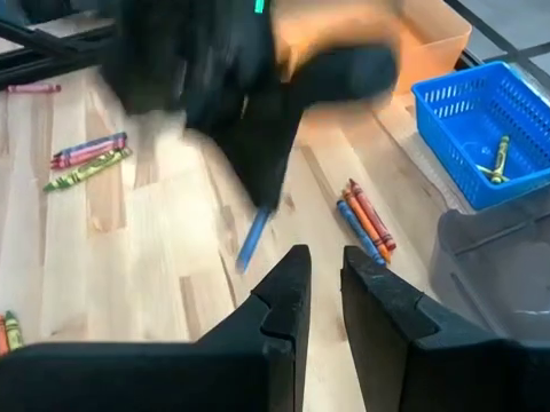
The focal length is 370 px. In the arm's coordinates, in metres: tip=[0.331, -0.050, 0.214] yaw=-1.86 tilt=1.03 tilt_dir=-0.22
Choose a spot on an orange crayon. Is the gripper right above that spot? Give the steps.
Orange crayon: at (348, 196)
Going straight down, the gripper lands at: (346, 403)
Error right in the picture ≈ 0.018 m
Error up in the picture ≈ 0.190 m
Picture right, in the arm's axes = (cos(yaw), sin(yaw)) = (cos(-1.86), sin(-1.86)) = (-0.285, -0.958)
Picture up, in the arm's axes = (-sin(yaw), cos(yaw)) = (0.958, -0.285)
Move = error right × picture right + error up × picture up = 0.018 × (-0.285, -0.958) + 0.190 × (0.958, -0.285) = (0.177, -0.071) m
Goal = tip + move = (0.331, -0.050) + (0.177, -0.071) = (0.508, -0.121) m
Length of the move = √(0.177² + (-0.071)²) = 0.191 m
Lined up (within 0.02 m)? 0.191 ≥ 0.02, so no
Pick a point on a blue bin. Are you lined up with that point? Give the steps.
Blue bin: at (478, 104)
Going straight down, the gripper lands at: (346, 403)
Error right in the picture ≈ 0.181 m
Error up in the picture ≈ 0.308 m
Picture right, in the arm's axes = (cos(yaw), sin(yaw)) = (cos(-1.86), sin(-1.86)) = (-0.285, -0.958)
Picture up, in the arm's axes = (-sin(yaw), cos(yaw)) = (0.958, -0.285)
Move = error right × picture right + error up × picture up = 0.181 × (-0.285, -0.958) + 0.308 × (0.958, -0.285) = (0.243, -0.261) m
Goal = tip + move = (0.331, -0.050) + (0.243, -0.261) = (0.574, -0.311) m
Length of the move = √(0.243² + (-0.261)²) = 0.357 m
Lined up (within 0.02 m)? 0.357 ≥ 0.02, so no
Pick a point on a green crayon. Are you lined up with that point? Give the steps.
Green crayon: at (117, 155)
Going straight down, the gripper lands at: (346, 403)
Error right in the picture ≈ -0.255 m
Error up in the picture ≈ 0.272 m
Picture right, in the arm's axes = (cos(yaw), sin(yaw)) = (cos(-1.86), sin(-1.86)) = (-0.285, -0.958)
Picture up, in the arm's axes = (-sin(yaw), cos(yaw)) = (0.958, -0.285)
Move = error right × picture right + error up × picture up = -0.255 × (-0.285, -0.958) + 0.272 × (0.958, -0.285) = (0.333, 0.167) m
Goal = tip + move = (0.331, -0.050) + (0.333, 0.167) = (0.664, 0.117) m
Length of the move = √(0.333² + 0.167²) = 0.373 m
Lined up (within 0.02 m)? 0.373 ≥ 0.02, so no
